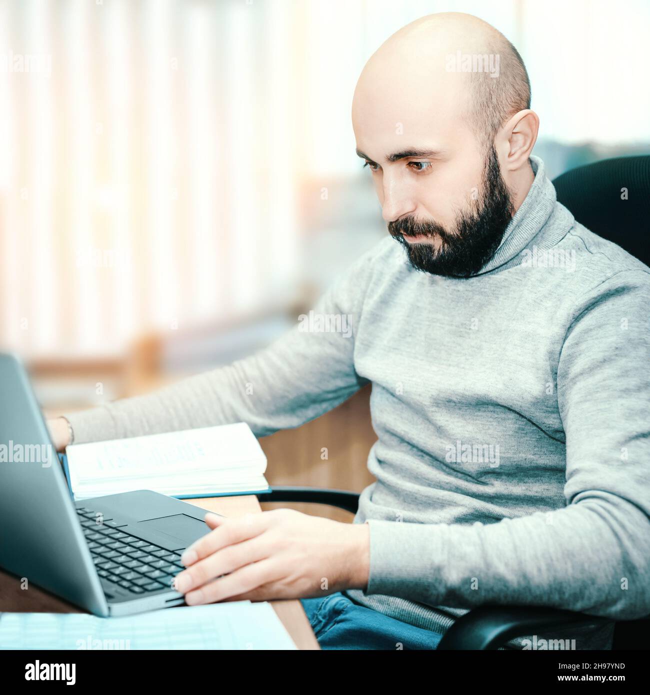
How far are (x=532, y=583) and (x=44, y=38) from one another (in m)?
1.73

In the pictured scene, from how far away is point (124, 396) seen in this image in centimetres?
183

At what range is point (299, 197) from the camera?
72.1 inches

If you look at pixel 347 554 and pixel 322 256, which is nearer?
pixel 347 554

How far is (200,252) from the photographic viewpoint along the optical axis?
182cm

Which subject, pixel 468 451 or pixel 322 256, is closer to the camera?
pixel 468 451

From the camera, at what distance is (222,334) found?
1.85 metres

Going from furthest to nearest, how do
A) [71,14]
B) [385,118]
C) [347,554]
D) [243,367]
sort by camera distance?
[71,14]
[243,367]
[385,118]
[347,554]

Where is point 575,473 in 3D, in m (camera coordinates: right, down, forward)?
(0.26, 0.13, 0.70)

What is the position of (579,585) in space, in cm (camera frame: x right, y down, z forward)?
(24, 22, 63)

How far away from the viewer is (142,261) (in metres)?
1.79

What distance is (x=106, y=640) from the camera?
520 mm

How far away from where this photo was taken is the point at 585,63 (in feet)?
5.93

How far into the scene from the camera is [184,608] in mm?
582

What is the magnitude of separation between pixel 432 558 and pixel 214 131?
1440mm

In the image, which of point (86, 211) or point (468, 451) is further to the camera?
point (86, 211)

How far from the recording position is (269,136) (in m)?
1.81

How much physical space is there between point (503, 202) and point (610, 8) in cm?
121

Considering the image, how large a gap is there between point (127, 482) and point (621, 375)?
2.06 ft

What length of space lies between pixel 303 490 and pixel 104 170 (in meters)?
1.13

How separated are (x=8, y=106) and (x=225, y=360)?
857 millimetres

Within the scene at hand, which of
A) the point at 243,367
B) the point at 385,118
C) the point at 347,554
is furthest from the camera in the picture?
the point at 243,367

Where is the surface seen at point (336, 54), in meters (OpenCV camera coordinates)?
(0.03, -0.78, 1.79)
